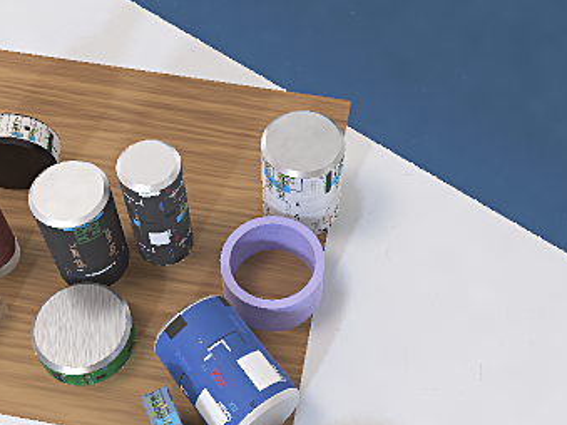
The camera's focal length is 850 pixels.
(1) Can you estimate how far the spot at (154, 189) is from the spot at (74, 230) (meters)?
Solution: 0.072 meters
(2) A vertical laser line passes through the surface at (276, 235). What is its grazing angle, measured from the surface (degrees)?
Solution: 0°
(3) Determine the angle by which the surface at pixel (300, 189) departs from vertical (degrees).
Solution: 0°
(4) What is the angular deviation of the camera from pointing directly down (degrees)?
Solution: 32°
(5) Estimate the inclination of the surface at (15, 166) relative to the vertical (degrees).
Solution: 0°
